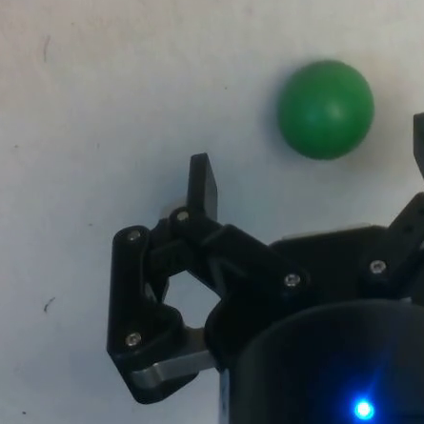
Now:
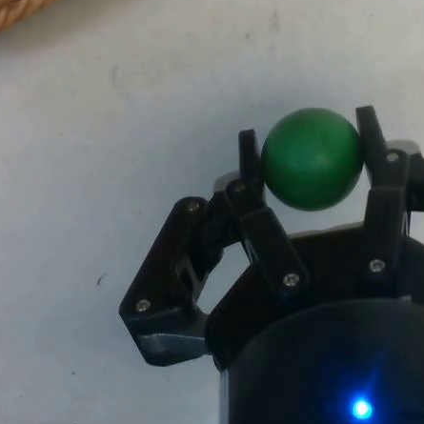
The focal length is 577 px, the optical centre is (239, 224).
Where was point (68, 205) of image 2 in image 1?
out of view
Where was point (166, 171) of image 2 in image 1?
[120, 173]
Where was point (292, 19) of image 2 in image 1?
out of view
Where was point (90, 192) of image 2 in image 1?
[26, 202]
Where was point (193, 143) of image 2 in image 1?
[153, 136]
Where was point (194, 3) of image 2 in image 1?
out of view
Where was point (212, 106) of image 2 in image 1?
[174, 87]
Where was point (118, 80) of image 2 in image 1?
[51, 56]
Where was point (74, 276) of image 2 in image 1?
[14, 303]
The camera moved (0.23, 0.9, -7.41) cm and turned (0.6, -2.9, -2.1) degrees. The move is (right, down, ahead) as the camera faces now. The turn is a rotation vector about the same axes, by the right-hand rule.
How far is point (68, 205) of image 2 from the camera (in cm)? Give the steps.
Same point in image 1: out of view, so can't triangulate
Estimated depth ~ 40.7 cm
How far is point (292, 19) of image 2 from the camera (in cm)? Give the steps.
Same point in image 1: out of view, so can't triangulate
Estimated depth ~ 31.6 cm
